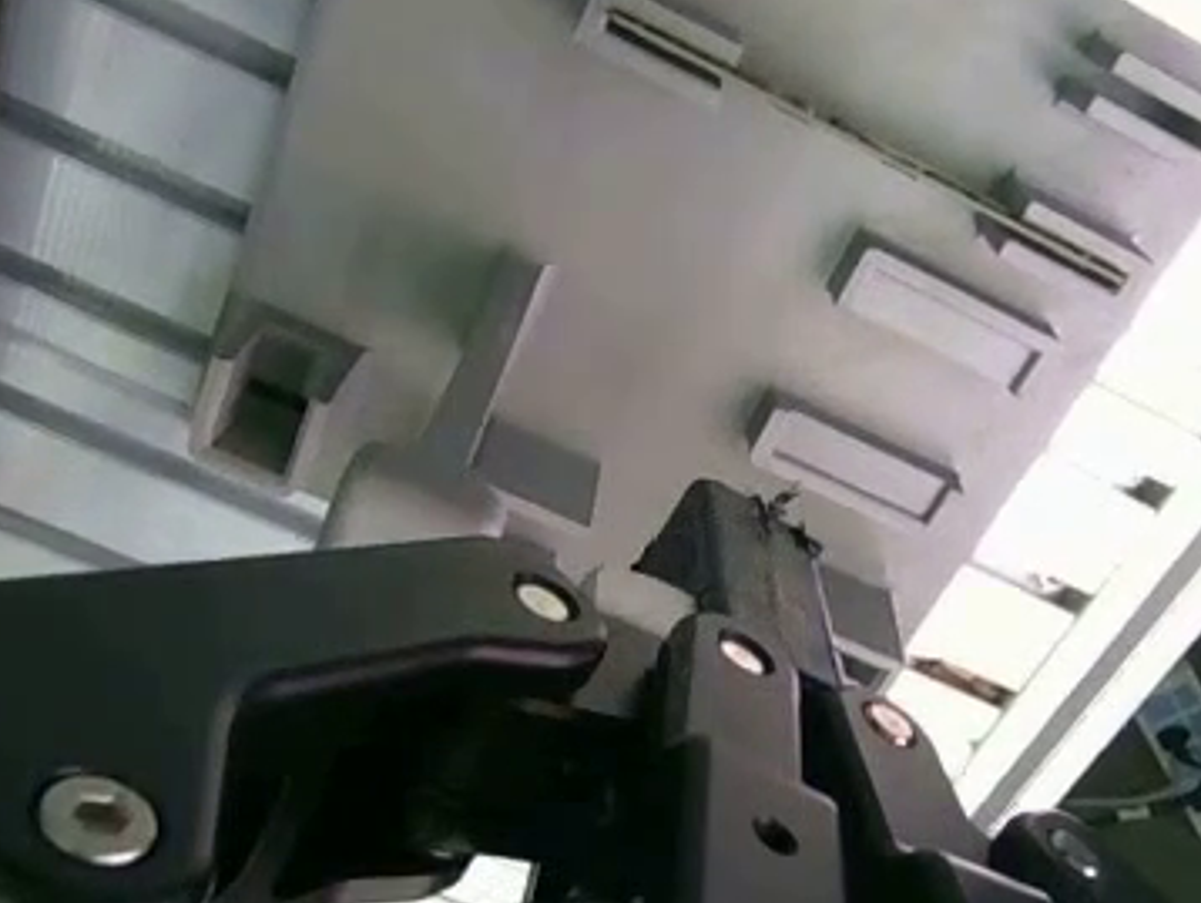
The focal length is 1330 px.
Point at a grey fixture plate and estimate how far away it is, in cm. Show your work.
Pixel: (454, 135)
Endpoints: (298, 79), (1118, 333)
Span in pixels = sqrt((1118 - 298)^2 + (333 - 79)^2) = 858 px
Physical span: about 21.8 cm
Depth = focal length * physical span / span in pixels = 1330 * 21.8 / 858 = 33.8 cm
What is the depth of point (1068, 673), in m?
0.41
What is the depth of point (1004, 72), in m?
0.31
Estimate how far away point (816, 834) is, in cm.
9.8
